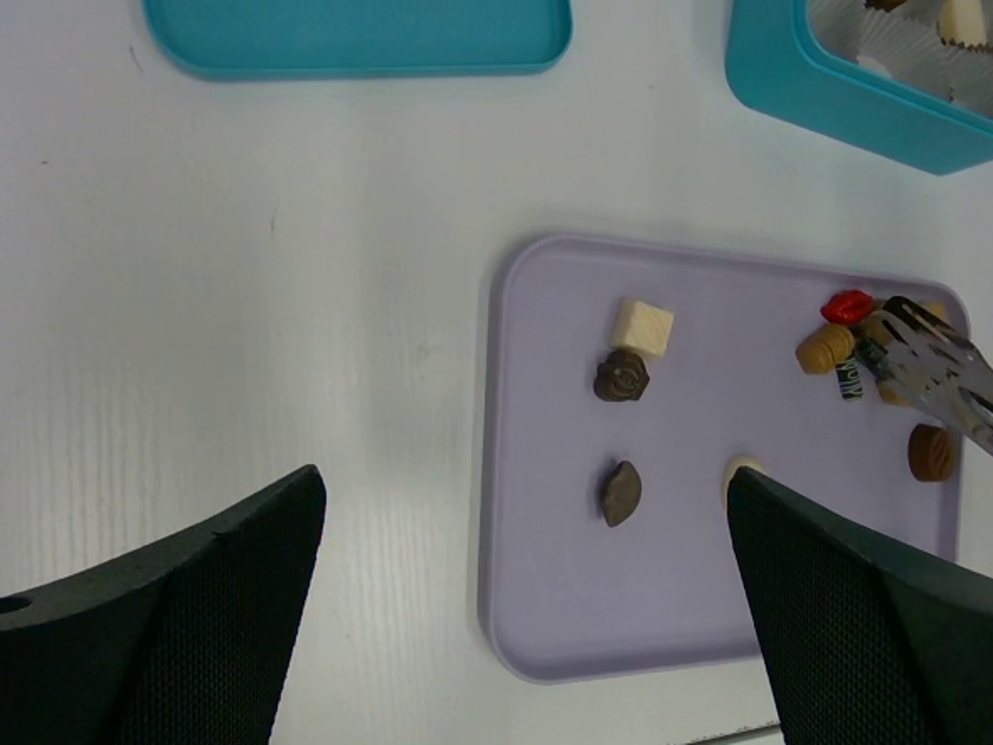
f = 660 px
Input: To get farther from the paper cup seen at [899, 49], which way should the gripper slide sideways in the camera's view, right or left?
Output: left
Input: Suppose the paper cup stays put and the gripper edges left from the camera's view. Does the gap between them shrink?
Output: no
